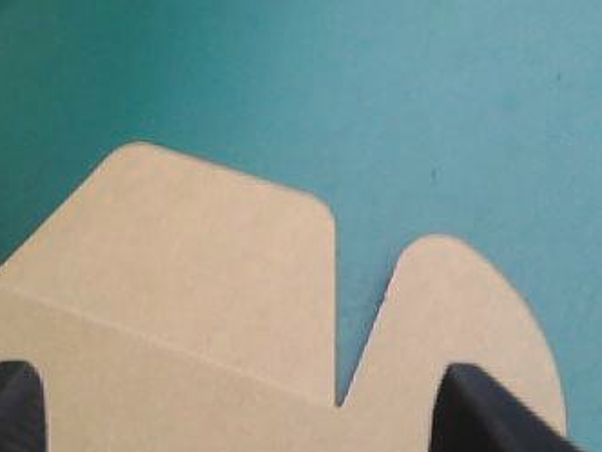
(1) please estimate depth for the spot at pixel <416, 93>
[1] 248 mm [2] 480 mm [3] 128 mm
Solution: [2]
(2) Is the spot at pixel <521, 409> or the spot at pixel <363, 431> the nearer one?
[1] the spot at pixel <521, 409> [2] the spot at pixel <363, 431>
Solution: [1]
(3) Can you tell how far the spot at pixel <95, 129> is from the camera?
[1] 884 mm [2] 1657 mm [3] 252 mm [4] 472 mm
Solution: [4]
